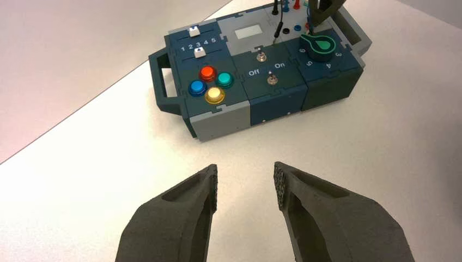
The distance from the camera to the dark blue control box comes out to 39.6 cm.
